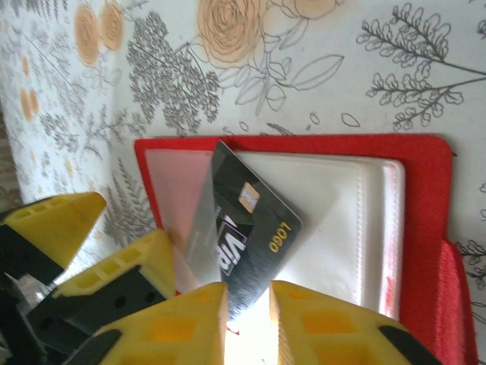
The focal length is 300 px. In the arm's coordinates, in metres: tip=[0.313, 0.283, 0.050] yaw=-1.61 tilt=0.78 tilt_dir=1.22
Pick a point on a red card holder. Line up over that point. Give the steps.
Red card holder: pixel (422, 228)
Spot straight below the gripper: (303, 259)
Error right in the image: about 0.039 m
Error up in the image: about 0.022 m
Image right, in the arm's axes = (cos(yaw), sin(yaw)) = (cos(-1.61), sin(-1.61)) = (-0.039, -0.999)
Image up, in the arm's axes = (-sin(yaw), cos(yaw)) = (0.999, -0.039)
Move = error right * image right + error up * image up = 0.039 * (-0.039, -0.999) + 0.022 * (0.999, -0.039) = (0.020, -0.040) m
Target = tip + move = (0.313, 0.283) + (0.020, -0.040) = (0.333, 0.243) m
Length of the move = sqrt(0.020^2 + (-0.040)^2) = 0.045 m
Lined up before moving (within 0.02 m)? 0.045 >= 0.02, so no
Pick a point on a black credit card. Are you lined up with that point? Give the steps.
Black credit card: pixel (254, 228)
Spot straight below the gripper: (303, 259)
Error right in the image: about -0.020 m
Error up in the image: about 0.009 m
Image right, in the arm's axes = (cos(yaw), sin(yaw)) = (cos(-1.61), sin(-1.61)) = (-0.039, -0.999)
Image up, in the arm's axes = (-sin(yaw), cos(yaw)) = (0.999, -0.039)
Move = error right * image right + error up * image up = -0.020 * (-0.039, -0.999) + 0.009 * (0.999, -0.039) = (0.010, 0.020) m
Target = tip + move = (0.313, 0.283) + (0.010, 0.020) = (0.323, 0.303) m
Length of the move = sqrt(0.010^2 + 0.020^2) = 0.022 m
Lined up (within 0.02 m)? 0.022 >= 0.02, so no
